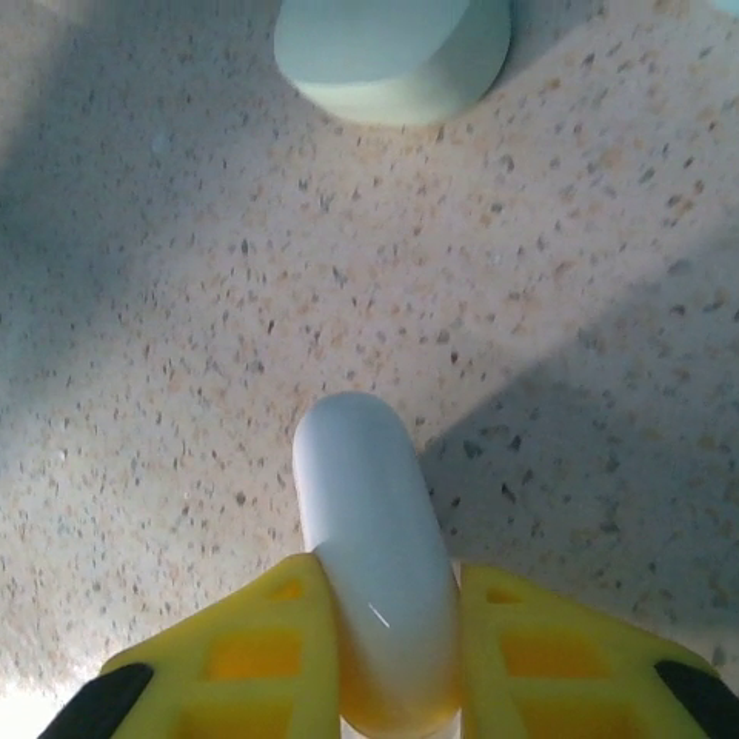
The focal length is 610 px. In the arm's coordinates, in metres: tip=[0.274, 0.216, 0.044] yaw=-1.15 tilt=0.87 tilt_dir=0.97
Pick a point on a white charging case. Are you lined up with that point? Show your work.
White charging case: at (373, 525)
Going straight down, the gripper lands at: (402, 599)
Gap right in the picture ≈ 0.000 m
Gap up in the picture ≈ 0.011 m
Picture right, in the arm's axes = (cos(yaw), sin(yaw)) = (cos(-1.15), sin(-1.15)) = (0.408, -0.913)
Picture up, in the arm's axes = (-sin(yaw), cos(yaw)) = (0.913, 0.408)
Move = gap right × picture right + gap up × picture up = 0.000 × (0.408, -0.913) + 0.011 × (0.913, 0.408) = (0.010, 0.004) m
Target = tip + move = (0.274, 0.216) + (0.010, 0.004) = (0.284, 0.220) m
Distance to move = √(0.010² + 0.004²) = 0.011 m
Lined up (within 0.02 m)? 0.011 < 0.02, so yes
